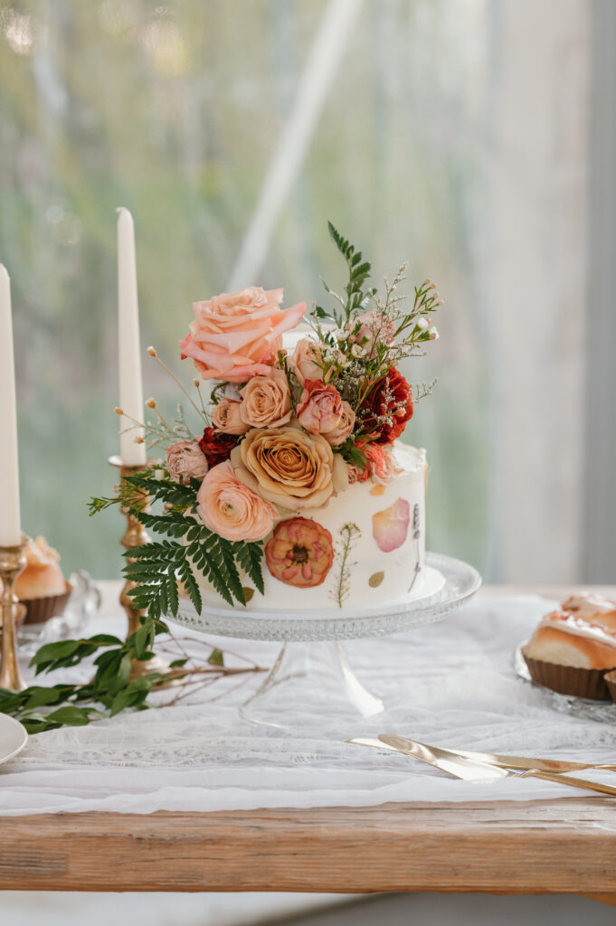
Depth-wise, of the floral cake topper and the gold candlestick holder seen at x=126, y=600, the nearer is the floral cake topper.
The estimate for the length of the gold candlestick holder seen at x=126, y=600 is 0.20 metres.
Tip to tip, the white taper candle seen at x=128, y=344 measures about 0.22 metres.
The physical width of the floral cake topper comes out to 0.24 metres.
